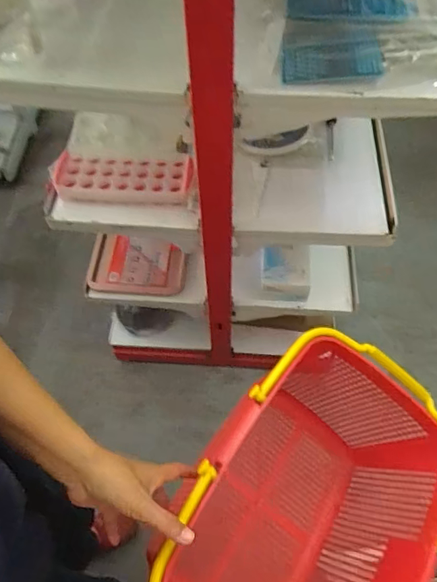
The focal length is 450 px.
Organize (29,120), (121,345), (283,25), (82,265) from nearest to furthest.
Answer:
(283,25)
(121,345)
(82,265)
(29,120)

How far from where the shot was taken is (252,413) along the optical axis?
53.8 cm

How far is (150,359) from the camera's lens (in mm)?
1510

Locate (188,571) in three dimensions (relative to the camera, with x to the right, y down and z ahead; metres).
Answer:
(-0.043, 0.401, 0.646)

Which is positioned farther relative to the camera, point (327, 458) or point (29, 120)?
point (29, 120)

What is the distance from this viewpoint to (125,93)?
0.664 meters

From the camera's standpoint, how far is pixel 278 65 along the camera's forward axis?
2.205ft

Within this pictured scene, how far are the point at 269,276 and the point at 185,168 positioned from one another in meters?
0.356

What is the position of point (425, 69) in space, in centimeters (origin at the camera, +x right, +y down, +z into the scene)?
(28.8, -30.9, 62.8)

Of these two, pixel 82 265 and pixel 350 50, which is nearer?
pixel 350 50

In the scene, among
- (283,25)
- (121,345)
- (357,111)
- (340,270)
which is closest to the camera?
(357,111)

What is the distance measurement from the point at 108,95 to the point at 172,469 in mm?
524

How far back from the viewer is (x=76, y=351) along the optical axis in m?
1.573

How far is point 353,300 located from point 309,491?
544 millimetres

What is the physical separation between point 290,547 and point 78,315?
49.50 inches

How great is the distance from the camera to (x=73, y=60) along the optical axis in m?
0.670

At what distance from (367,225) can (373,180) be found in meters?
0.106

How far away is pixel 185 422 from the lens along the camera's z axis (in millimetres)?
1499

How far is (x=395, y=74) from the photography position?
24.76 inches

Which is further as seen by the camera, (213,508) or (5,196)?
(5,196)

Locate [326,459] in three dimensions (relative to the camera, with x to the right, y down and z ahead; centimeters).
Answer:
(18.4, 28.8, 77.2)

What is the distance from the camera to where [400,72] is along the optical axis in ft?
2.096

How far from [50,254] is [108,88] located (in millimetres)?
1309
